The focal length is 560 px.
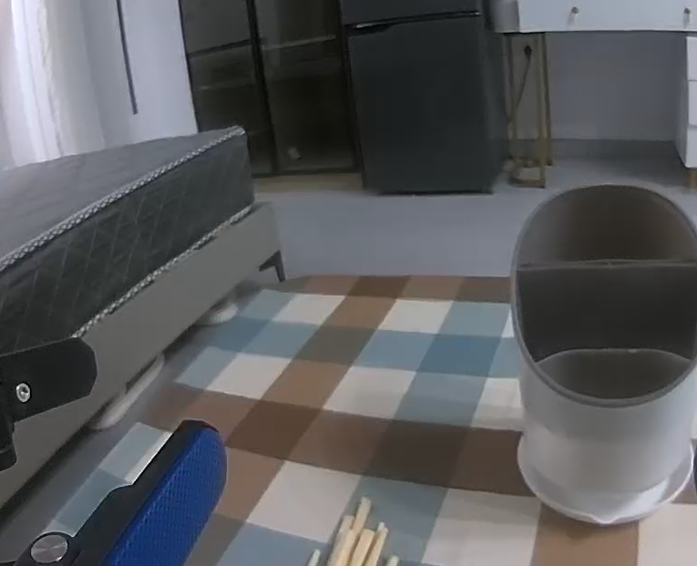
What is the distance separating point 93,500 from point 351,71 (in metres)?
1.771

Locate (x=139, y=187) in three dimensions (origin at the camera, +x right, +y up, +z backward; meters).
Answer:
(-0.404, 0.175, -1.011)

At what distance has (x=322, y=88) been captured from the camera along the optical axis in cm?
209.3

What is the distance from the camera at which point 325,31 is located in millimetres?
1969

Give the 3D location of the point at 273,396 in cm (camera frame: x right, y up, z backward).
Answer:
(-6.8, -9.9, -48.6)

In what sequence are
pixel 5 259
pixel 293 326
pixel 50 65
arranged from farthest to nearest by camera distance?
pixel 50 65 → pixel 5 259 → pixel 293 326

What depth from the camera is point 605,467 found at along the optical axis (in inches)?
10.49

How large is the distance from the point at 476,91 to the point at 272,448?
1627 mm

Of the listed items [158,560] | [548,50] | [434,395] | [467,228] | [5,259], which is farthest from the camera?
[548,50]

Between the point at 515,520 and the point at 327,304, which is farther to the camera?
the point at 327,304

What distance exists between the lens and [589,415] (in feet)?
0.835

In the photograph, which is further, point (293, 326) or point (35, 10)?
point (35, 10)

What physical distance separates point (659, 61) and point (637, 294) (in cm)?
212.5

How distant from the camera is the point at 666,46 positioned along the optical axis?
1.841 m

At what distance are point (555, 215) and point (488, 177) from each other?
1.670 metres

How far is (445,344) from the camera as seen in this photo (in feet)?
1.675

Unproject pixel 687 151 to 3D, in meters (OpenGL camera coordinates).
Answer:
(1.127, 0.446, -1.605)

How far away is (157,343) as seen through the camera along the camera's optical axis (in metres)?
1.047

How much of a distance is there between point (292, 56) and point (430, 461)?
1994 millimetres

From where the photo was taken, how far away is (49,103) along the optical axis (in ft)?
7.907

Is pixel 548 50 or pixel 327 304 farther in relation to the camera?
pixel 548 50

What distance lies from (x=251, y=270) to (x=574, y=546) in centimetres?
111.0

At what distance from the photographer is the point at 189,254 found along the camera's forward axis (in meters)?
1.131
